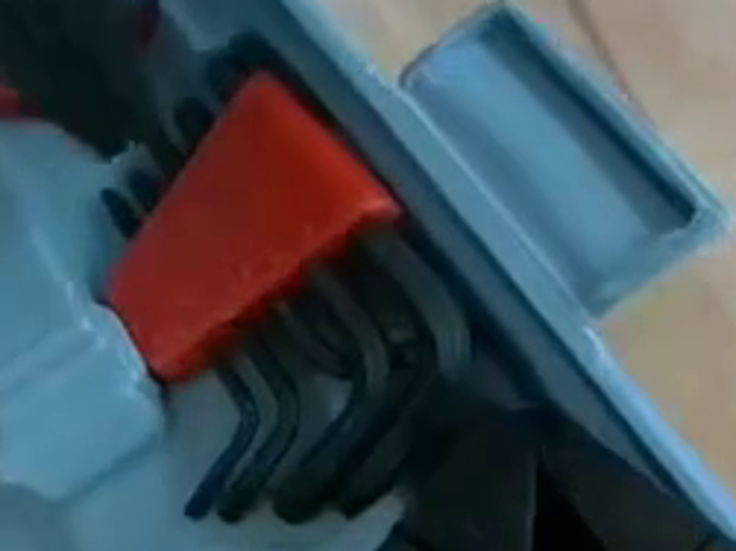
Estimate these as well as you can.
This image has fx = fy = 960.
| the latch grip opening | 1.8 centimetres |
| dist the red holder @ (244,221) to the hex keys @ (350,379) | 2.3 centimetres |
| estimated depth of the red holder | 11.7 centimetres |
